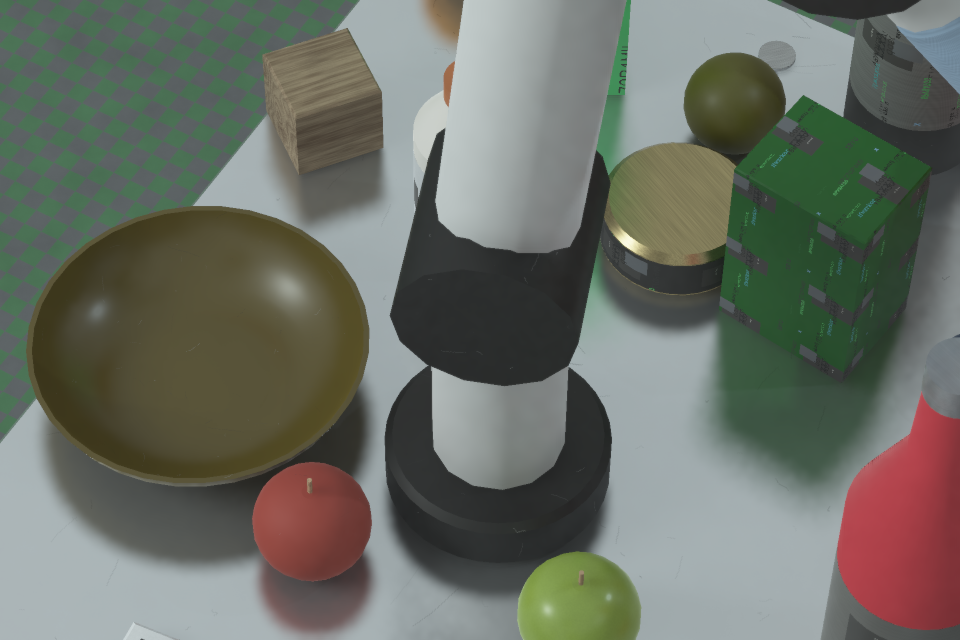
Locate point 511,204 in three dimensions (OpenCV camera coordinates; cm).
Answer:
(1.4, -5.2, 144.7)

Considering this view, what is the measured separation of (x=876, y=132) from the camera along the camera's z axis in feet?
5.854

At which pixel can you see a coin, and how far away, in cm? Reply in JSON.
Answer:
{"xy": [777, 55], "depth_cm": 185.2}

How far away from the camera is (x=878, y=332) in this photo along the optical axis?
1.726 meters

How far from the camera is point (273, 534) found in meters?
1.608

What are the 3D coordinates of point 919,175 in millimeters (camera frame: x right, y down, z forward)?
(224, -74, 1646)

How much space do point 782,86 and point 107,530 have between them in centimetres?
44.9

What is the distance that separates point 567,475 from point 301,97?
0.907 ft

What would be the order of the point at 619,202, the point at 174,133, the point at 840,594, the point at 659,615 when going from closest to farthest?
the point at 840,594 → the point at 659,615 → the point at 619,202 → the point at 174,133

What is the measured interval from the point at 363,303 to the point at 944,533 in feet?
1.321

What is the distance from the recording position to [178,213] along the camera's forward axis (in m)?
1.733

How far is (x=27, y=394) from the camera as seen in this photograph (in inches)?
111.03

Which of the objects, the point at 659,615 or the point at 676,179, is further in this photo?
the point at 676,179

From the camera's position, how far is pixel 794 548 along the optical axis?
1.657 m

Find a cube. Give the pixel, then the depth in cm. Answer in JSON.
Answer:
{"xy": [323, 101], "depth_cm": 176.5}

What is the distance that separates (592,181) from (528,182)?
0.098 meters

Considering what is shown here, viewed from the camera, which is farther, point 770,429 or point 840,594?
point 770,429

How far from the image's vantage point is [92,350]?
1.715 metres

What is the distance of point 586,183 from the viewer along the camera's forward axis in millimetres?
1471
